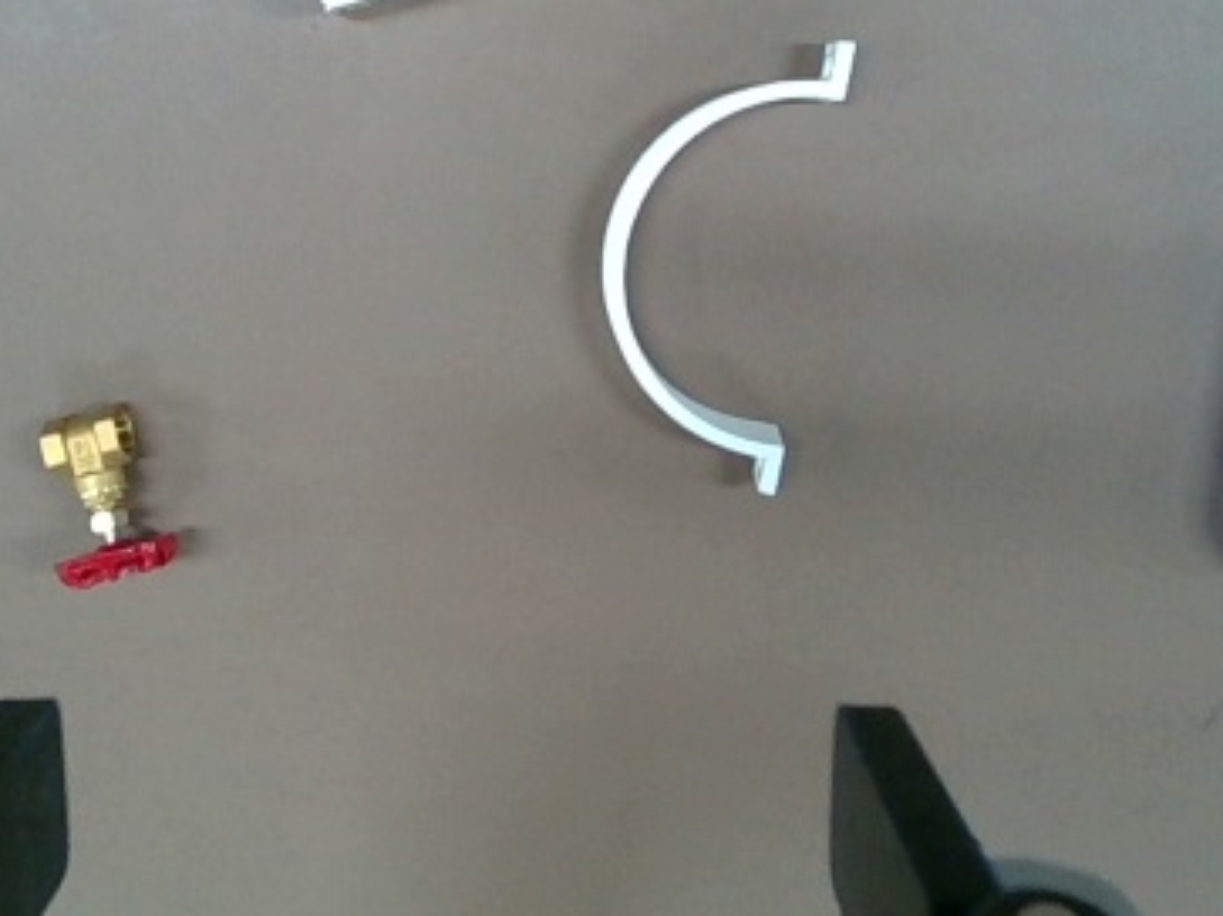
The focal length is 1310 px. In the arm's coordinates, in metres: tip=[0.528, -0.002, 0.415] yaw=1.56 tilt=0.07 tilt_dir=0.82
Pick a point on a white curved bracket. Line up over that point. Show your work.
White curved bracket: at (756, 439)
Where the gripper would land: (461, 300)
Error right in the picture ≈ 0.128 m
Error up in the picture ≈ -0.063 m
Picture right, in the arm's axes = (cos(yaw), sin(yaw)) = (cos(1.56), sin(1.56)) = (0.011, 1.000)
Picture up, in the arm's axes = (-sin(yaw), cos(yaw)) = (-1.000, 0.011)
Move = error right * picture right + error up * picture up = 0.128 * (0.011, 1.000) + (-0.063) * (-1.000, 0.011) = (0.064, 0.127) m
New position = tip + move = (0.528, -0.002) + (0.064, 0.127) = (0.592, 0.125) m
Length of the move = sqrt(0.064^2 + 0.127^2) = 0.142 m
Lined up before moving (within 0.02 m)? 0.142 >= 0.02, so no
